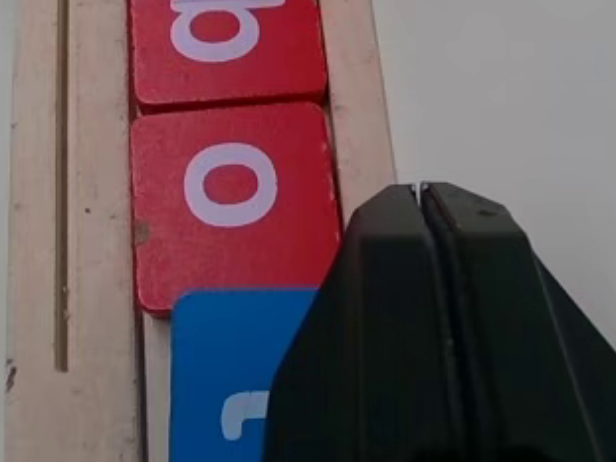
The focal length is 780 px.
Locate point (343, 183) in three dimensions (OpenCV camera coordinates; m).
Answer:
(0.006, -0.008, 0.126)

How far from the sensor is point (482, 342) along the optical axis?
6.7 cm

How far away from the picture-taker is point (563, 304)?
73mm

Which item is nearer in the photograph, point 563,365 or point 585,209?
point 563,365

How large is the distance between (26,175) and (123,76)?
0.87 inches

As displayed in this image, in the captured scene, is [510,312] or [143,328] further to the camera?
[143,328]

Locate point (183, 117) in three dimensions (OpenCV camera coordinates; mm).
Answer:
(-20, -18, 124)

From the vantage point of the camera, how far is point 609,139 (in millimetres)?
151

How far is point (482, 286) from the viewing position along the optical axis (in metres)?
0.071

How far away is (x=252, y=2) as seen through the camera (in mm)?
130

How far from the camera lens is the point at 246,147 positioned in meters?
0.123

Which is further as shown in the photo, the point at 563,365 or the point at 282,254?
the point at 282,254

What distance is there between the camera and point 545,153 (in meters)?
0.150

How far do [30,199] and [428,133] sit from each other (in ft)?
0.241

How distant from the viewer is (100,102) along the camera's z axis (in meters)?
0.128

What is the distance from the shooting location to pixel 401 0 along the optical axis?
0.158 m

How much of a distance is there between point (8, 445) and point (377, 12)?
0.102m

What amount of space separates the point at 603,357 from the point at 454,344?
13 millimetres

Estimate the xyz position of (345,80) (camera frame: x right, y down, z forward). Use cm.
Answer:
(0.6, -2.6, 13.2)

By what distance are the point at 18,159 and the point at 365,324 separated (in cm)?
7.9

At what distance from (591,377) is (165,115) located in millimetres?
79
